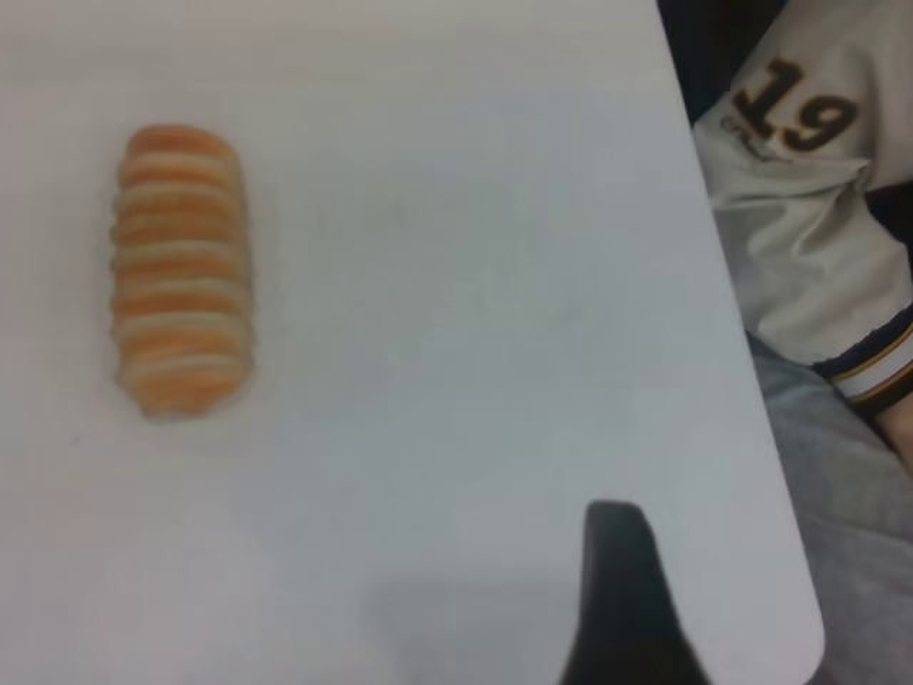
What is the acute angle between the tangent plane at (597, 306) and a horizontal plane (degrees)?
0°.

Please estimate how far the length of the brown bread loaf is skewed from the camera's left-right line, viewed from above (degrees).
84°.

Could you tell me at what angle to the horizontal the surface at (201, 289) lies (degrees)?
5°.

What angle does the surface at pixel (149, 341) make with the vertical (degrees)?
68°.

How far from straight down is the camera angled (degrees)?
21°.

